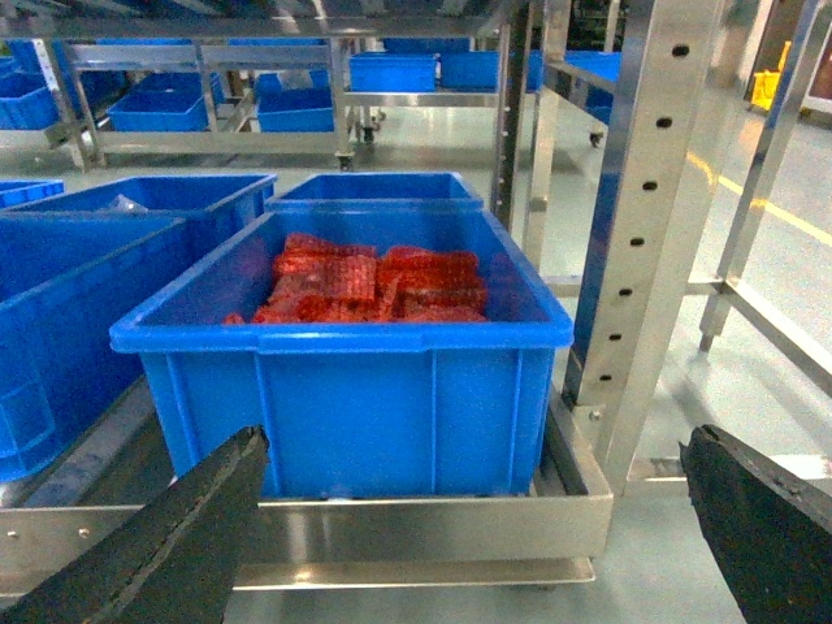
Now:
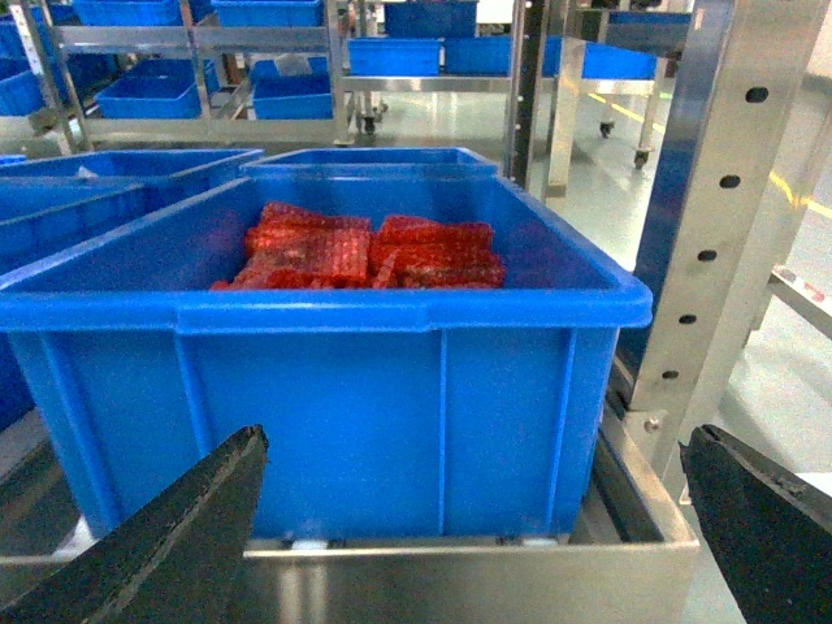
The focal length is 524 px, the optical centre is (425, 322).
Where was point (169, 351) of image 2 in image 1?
[249, 364]
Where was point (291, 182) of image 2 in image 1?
[309, 215]
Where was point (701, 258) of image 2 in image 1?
[622, 293]
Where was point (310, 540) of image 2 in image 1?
[339, 497]
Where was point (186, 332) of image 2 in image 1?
[264, 352]
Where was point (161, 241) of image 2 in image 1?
[218, 275]
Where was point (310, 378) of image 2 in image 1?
[343, 383]
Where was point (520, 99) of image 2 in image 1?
[504, 135]
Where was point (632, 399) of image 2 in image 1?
[578, 396]
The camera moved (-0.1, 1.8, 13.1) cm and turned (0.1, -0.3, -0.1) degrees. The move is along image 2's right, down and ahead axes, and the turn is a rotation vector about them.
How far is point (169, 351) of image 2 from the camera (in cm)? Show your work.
Match in image 1: (249, 364)
Lens distortion: small
With the camera's turn undone = (249, 364) rotated by (-0.1, 0.3, 0.1) degrees = (252, 365)
Shift in x = 252 - 169 = 83 px
Pixels from centre = 252 - 425 = -173 px
Depth = (focal length * move right - pixels from centre * move ahead) / shift = (524 * (-0.1) - (-173) * 13.1) / 83 = (-52.4 - (-2266.3)) / 83 = 2213.9 / 83 = 26.7 cm
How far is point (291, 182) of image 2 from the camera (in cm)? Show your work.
Match in image 1: (309, 215)
Lens distortion: small
With the camera's turn undone = (309, 215) rotated by (-0.1, 0.3, 0.1) degrees = (312, 216)
Shift in y = 216 - 182 = 34 px
Pixels from centre = 216 - 322 = -106 px
Depth = (focal length * move down - pixels from centre * move ahead) / shift = (524 * 1.8 - (-106) * 13.1) / 34 = (943.2 - (-1388.6)) / 34 = 2331.8 / 34 = 68.6 cm
